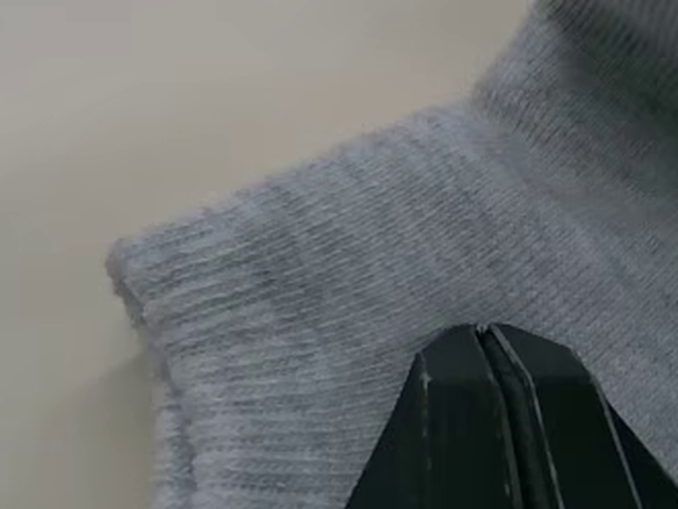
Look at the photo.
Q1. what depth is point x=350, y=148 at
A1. around 4.1 inches

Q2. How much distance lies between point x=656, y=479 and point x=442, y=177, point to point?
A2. around 2.0 inches

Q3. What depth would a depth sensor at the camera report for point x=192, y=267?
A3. around 3.7 inches

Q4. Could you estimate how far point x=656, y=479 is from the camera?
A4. around 2.5 inches

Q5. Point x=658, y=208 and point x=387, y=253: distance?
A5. around 1.4 inches

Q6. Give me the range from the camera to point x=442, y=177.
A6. around 4.1 inches

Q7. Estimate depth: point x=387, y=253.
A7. around 3.9 inches

